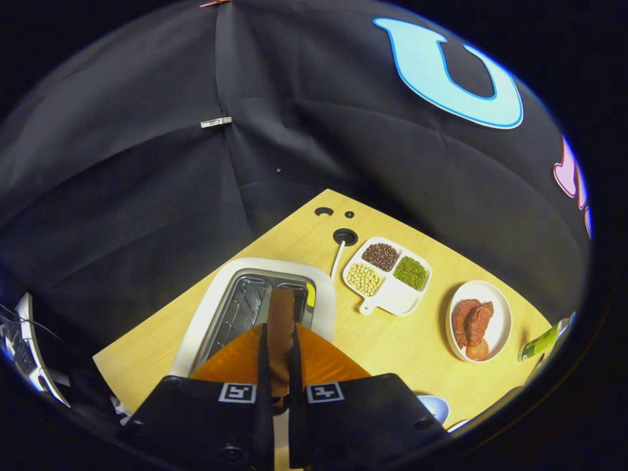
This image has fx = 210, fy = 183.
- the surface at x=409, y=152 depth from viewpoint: 43.0 cm
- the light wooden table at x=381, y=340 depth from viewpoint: 29.7 cm
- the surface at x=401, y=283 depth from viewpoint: 36.7 cm
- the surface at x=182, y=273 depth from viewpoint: 69.6 cm
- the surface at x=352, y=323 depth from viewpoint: 31.9 cm
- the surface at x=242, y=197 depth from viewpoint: 79.3 cm
